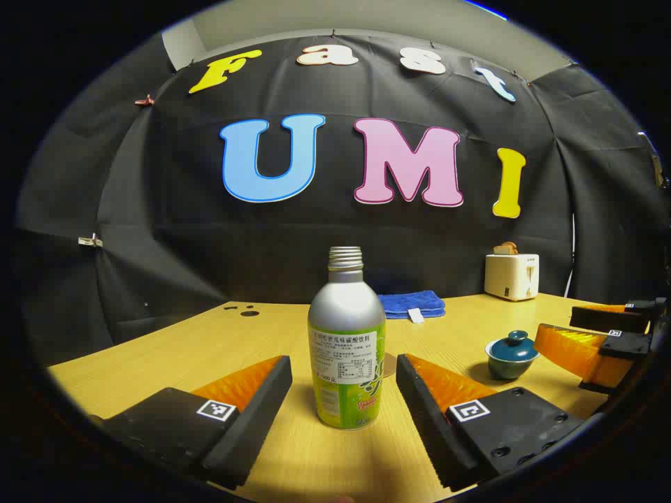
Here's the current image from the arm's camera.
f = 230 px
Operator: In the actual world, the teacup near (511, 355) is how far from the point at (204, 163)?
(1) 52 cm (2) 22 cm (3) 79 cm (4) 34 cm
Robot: 3
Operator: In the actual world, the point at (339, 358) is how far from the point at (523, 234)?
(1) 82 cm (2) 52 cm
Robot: 1
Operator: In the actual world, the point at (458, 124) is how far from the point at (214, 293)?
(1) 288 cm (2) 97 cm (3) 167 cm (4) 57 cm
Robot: 2
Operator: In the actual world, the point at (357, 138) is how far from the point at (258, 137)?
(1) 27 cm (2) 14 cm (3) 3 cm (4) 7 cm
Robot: 1
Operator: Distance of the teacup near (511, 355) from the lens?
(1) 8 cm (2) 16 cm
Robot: 2
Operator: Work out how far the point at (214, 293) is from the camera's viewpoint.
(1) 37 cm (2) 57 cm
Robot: 2
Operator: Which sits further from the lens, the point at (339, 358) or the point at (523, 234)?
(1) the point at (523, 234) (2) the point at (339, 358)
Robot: 1
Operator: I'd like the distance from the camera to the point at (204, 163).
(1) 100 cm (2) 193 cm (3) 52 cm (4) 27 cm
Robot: 3
